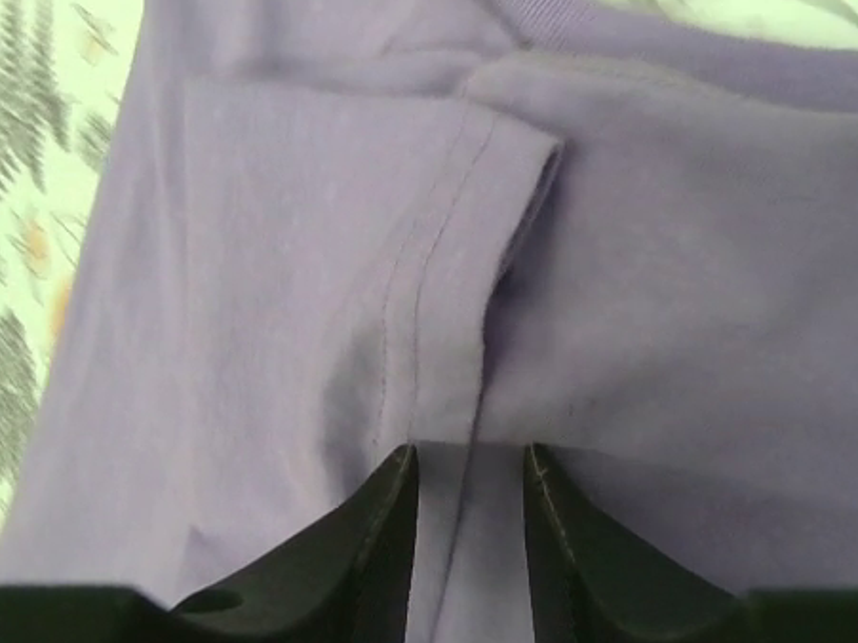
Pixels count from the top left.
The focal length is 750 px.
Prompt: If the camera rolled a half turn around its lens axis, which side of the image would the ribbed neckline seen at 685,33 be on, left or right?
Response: left

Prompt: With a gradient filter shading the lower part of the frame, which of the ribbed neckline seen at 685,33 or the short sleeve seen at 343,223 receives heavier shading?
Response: the short sleeve

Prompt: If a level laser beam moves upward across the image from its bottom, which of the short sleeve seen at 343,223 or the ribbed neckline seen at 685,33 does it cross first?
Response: the short sleeve

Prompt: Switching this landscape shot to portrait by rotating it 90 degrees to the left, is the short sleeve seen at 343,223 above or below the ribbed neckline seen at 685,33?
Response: below

